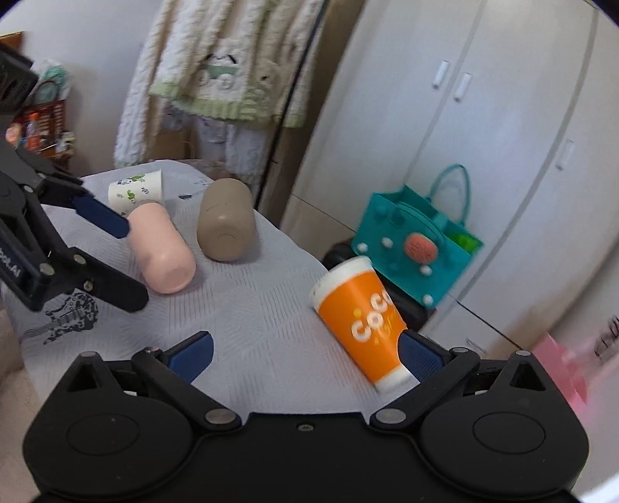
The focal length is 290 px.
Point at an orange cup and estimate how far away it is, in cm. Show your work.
Location: (351, 299)
Endpoints: (339, 341), (396, 309)
Size in the image = √((396 − 339)² + (341 − 309)²) = 65 px
Physical size ≈ 6.9 cm
Depth = focal length × physical size ÷ size in the image = 290 × 6.9 ÷ 65 = 30.8 cm
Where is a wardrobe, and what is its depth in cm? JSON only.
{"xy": [508, 89], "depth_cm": 52.7}
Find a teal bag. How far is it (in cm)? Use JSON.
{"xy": [394, 215], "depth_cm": 66.7}
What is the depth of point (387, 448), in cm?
4.7
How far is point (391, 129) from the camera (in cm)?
76.4
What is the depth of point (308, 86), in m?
0.826
